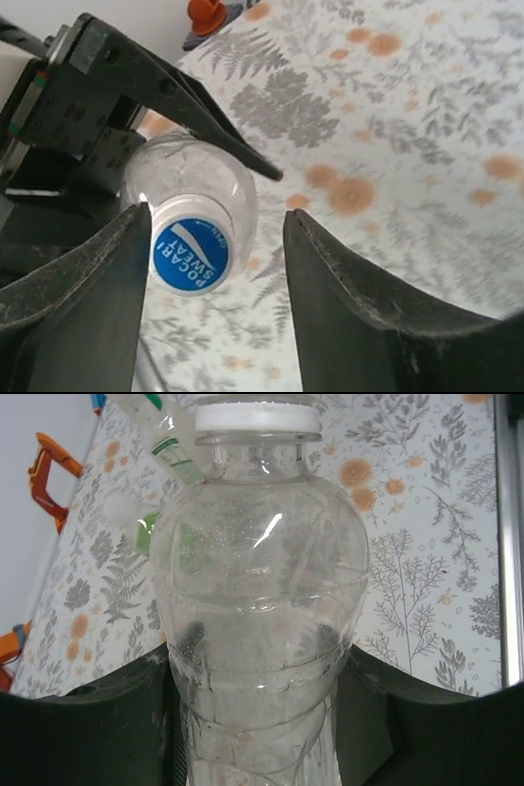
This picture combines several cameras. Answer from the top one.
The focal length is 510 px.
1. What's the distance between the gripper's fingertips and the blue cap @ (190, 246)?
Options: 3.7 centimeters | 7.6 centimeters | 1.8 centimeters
1.8 centimeters
